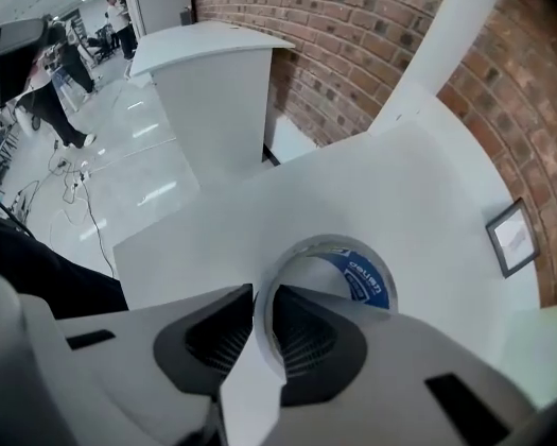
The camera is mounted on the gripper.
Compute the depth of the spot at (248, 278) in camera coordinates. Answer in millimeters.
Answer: Roughly 133 mm from the viewpoint.
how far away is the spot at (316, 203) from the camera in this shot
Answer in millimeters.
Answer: I'd say 164 mm.
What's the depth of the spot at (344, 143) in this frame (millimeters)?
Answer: Looks like 202 mm.
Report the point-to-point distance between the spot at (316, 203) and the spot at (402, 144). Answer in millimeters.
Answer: Straight line: 232 mm.
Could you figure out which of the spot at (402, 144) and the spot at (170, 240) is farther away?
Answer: The spot at (402, 144) is further.
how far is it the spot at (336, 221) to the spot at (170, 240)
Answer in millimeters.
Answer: Estimated: 167 mm.
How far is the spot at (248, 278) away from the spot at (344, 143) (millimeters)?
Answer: My estimate is 208 mm.
